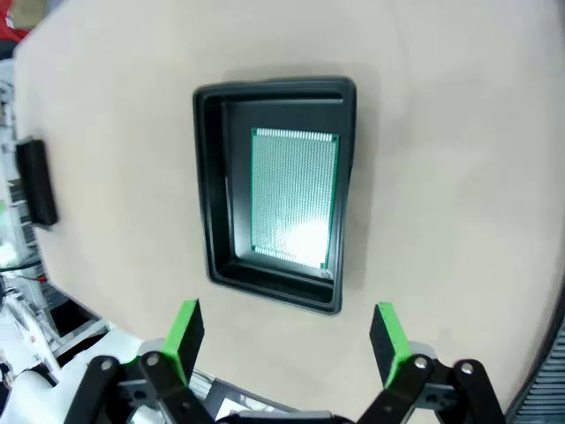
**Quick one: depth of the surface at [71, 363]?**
24.1 inches

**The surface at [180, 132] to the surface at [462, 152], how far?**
10.5 inches

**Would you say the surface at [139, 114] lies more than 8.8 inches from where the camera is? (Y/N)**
Y

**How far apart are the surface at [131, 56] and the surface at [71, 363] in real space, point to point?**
28.5 inches

